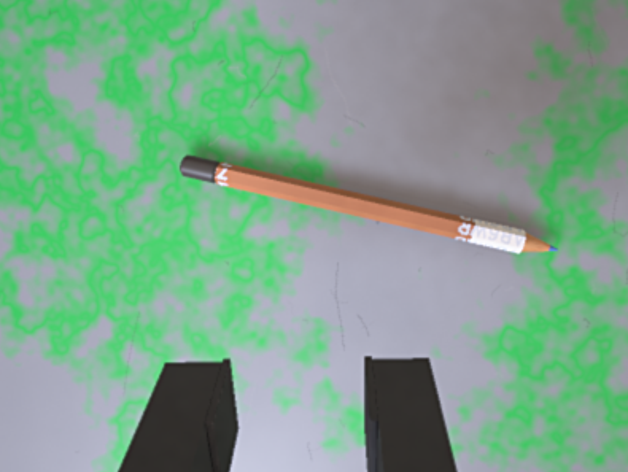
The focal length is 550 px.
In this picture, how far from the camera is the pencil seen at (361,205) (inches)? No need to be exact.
The range from the camera to the pencil seen at (361,205) is 7 in.
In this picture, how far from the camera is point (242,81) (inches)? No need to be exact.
The range from the camera to point (242,81) is 8 in.
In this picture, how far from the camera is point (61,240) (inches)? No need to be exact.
The range from the camera to point (61,240) is 8 in.
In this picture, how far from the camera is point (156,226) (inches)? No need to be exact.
The range from the camera to point (156,226) is 8 in.
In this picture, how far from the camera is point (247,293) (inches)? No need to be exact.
The range from the camera to point (247,293) is 8 in.
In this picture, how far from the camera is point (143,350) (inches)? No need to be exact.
The range from the camera to point (143,350) is 8 in.
